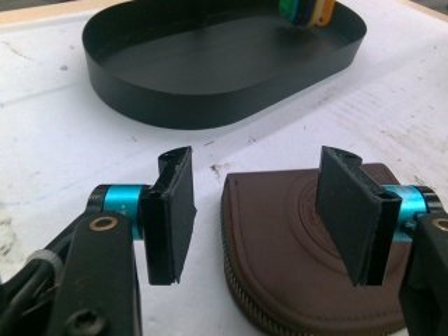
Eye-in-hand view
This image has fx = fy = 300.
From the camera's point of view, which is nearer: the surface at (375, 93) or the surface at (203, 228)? The surface at (203, 228)
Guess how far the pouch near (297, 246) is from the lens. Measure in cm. 13.5 cm
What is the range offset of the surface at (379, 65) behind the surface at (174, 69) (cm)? 6.0 cm
